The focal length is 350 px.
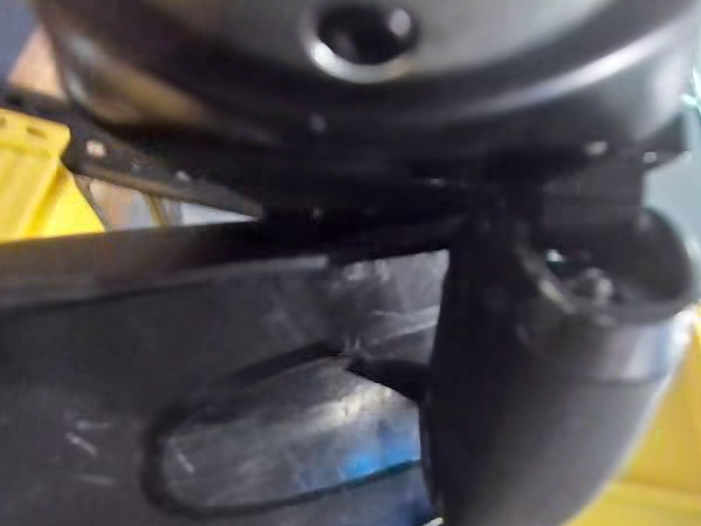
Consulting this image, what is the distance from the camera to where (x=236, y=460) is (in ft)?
0.271

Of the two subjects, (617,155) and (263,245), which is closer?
(617,155)

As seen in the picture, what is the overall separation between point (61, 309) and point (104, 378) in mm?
16

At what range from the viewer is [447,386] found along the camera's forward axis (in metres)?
0.061

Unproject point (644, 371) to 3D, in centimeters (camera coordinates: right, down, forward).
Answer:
(3.8, 1.4, 4.2)

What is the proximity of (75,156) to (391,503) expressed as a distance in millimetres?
280

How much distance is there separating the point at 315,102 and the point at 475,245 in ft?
0.098

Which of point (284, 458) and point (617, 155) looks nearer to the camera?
point (617, 155)

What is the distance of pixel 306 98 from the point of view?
0.151 feet

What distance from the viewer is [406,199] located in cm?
6.4

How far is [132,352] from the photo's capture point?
7.2cm

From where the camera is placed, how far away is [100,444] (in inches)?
2.87

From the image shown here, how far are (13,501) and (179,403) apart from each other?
35 millimetres

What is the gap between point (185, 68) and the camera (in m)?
0.046

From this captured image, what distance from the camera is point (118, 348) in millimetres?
71

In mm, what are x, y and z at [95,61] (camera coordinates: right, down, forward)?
(-32, -25, 47)

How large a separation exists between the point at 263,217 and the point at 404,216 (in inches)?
1.25

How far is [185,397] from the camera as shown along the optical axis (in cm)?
7.9

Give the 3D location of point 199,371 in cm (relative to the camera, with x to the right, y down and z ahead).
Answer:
(-3.3, 2.4, 7.8)

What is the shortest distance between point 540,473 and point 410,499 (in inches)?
2.15
